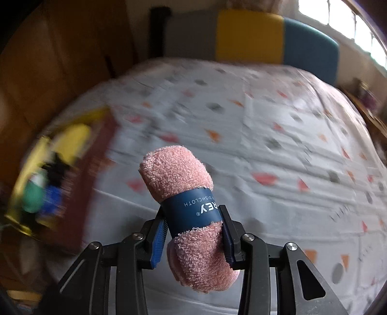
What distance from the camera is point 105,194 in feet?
0.605

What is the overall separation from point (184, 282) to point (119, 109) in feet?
1.271

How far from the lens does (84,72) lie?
2.293ft

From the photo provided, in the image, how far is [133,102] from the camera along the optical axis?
0.347 meters

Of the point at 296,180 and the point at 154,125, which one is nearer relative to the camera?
the point at 296,180

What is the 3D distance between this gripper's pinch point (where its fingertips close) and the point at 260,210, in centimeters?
9.1

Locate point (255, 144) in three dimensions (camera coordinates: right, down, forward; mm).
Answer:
(104, -40, 229)

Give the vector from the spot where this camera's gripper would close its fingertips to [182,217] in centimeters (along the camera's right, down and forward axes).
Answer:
(-0.8, -0.6, -3.7)

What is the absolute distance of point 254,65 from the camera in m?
0.561

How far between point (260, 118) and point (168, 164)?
251mm

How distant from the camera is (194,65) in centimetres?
46.8

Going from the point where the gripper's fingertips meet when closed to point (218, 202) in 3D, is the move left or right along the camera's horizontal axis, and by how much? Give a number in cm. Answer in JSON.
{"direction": "right", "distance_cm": 3.0}

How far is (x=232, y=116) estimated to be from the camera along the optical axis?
276 mm

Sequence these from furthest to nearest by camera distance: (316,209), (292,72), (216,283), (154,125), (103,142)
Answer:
(292,72) → (154,125) → (103,142) → (316,209) → (216,283)

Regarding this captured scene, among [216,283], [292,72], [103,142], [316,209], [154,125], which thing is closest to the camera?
[216,283]

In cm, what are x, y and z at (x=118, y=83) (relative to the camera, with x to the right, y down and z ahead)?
(-30.8, -35.5, 49.1)

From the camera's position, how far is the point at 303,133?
9.63 inches

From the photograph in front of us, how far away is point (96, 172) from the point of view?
0.671ft

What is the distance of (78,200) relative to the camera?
0.154m

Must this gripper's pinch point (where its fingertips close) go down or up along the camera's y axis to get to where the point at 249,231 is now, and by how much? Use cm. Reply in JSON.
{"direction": "down", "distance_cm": 3.5}

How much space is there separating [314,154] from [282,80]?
371 millimetres

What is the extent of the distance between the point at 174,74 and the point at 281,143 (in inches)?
16.69

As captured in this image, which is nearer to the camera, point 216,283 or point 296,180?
point 216,283

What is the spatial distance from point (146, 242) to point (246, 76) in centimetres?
57.4

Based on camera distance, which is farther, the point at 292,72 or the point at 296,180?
the point at 292,72

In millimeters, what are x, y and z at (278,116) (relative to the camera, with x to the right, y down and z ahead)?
(192, -119, 280)

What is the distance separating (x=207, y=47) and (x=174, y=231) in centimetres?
95.4
